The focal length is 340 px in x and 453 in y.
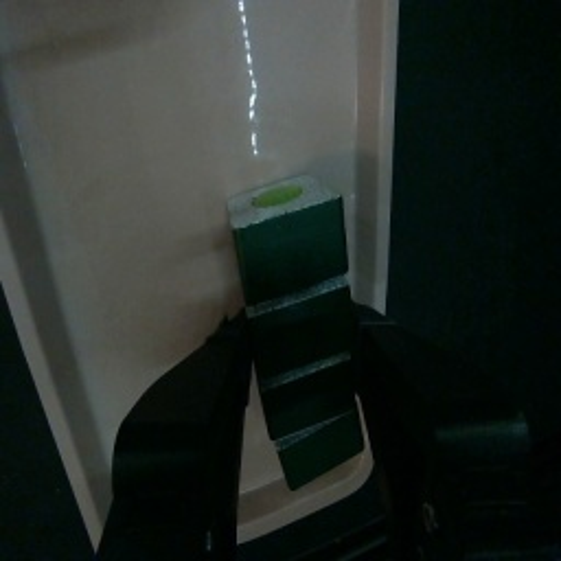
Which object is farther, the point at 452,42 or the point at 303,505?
the point at 303,505

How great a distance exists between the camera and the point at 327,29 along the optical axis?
0.130 metres

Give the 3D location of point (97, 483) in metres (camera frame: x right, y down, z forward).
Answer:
(-0.083, 0.067, 0.151)

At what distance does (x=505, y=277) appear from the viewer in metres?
0.196

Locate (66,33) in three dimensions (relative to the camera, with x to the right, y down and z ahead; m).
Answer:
(-0.070, -0.060, 0.111)

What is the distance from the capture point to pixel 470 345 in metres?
0.206

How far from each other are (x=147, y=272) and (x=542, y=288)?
22.4cm

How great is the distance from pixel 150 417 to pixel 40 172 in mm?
89

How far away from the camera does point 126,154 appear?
126mm

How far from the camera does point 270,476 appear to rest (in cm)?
19.6

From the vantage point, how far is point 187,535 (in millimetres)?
65

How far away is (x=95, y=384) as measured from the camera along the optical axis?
0.488 ft

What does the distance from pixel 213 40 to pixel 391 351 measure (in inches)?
3.94

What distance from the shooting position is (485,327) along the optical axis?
20.5 cm

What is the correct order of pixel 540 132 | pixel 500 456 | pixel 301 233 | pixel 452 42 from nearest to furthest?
pixel 500 456
pixel 301 233
pixel 452 42
pixel 540 132

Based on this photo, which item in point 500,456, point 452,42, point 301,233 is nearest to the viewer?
point 500,456

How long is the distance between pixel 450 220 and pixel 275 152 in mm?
96

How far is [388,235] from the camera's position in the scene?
0.515ft

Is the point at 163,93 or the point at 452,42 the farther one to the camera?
the point at 452,42

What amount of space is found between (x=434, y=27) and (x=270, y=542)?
0.228m

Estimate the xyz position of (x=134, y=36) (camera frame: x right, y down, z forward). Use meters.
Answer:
(-0.050, -0.062, 0.115)

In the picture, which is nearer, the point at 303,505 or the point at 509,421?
the point at 509,421

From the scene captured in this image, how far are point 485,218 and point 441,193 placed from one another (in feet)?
0.104
